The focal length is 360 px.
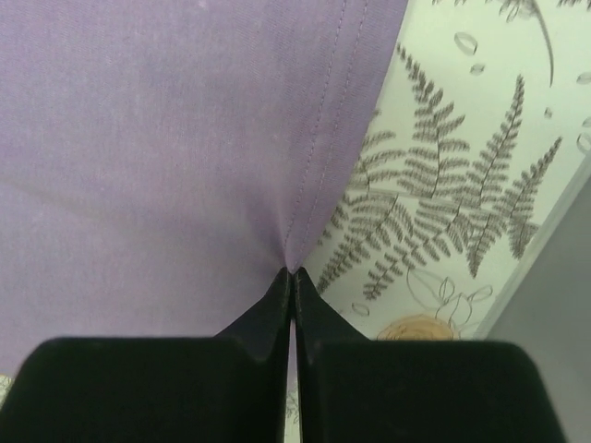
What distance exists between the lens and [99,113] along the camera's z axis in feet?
0.413

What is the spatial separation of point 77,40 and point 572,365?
230mm

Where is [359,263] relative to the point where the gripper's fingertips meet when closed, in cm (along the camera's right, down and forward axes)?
(2.8, -0.3, 0.2)

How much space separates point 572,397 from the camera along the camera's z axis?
0.504 feet

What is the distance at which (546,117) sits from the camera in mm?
126

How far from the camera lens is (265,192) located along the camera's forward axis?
0.454 ft

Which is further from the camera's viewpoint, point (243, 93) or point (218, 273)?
point (218, 273)

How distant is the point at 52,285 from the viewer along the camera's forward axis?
155mm

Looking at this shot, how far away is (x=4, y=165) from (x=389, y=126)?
143 mm

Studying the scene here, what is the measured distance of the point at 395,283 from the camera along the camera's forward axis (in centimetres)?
15.5

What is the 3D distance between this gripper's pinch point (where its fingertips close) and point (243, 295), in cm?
2.6

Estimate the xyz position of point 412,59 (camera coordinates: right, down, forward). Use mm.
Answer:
(38, -55, 119)

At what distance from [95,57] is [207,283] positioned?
0.305ft

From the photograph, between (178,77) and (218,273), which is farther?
(218,273)

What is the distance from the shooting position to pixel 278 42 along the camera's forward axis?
11.7 cm

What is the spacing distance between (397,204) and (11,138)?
144mm

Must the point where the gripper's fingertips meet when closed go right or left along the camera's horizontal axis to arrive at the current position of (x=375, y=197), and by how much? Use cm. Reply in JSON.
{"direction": "right", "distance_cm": 3.2}

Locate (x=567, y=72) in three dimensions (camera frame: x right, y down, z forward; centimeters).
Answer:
(9.1, -5.1, 12.0)

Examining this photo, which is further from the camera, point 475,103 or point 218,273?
point 218,273

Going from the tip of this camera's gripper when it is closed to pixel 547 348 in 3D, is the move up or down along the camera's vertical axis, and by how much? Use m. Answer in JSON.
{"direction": "down", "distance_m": 0.037}

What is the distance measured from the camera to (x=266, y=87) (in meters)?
0.123

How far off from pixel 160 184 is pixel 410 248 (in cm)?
10.2

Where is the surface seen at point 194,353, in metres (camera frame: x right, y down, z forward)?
(-0.009, 0.012, 0.033)

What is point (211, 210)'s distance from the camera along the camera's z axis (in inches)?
5.57
